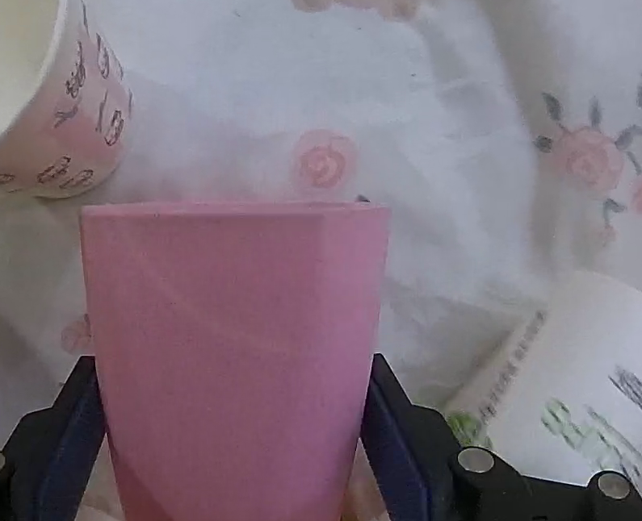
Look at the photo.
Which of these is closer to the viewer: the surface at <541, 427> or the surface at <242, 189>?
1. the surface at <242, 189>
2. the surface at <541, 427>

2

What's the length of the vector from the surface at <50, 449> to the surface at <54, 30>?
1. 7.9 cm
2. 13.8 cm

1

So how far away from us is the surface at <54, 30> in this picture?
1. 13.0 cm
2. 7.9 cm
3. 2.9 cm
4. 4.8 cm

2

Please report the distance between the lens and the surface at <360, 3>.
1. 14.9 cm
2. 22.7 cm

1

